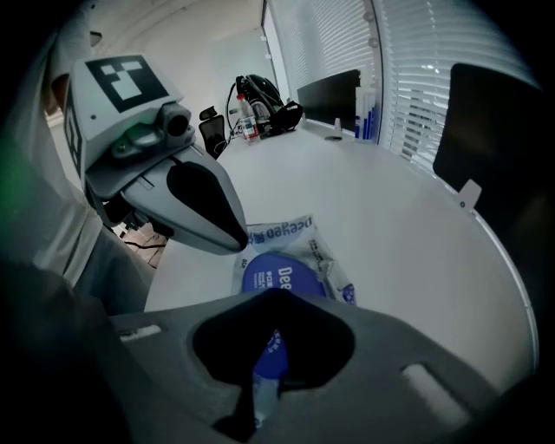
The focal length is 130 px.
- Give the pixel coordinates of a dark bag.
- (261, 103)
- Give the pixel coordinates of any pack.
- (286, 252)
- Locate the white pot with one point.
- I can't tell, because I don't see any white pot.
